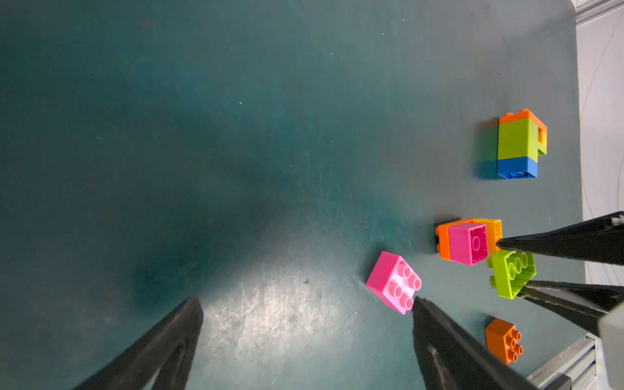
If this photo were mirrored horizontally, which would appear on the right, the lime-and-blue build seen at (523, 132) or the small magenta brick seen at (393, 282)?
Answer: the small magenta brick
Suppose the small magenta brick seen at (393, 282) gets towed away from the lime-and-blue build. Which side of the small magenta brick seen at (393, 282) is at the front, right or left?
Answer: left
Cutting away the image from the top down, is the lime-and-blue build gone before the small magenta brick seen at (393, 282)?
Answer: yes
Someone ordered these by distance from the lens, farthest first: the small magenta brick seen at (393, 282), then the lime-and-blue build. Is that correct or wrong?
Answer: wrong
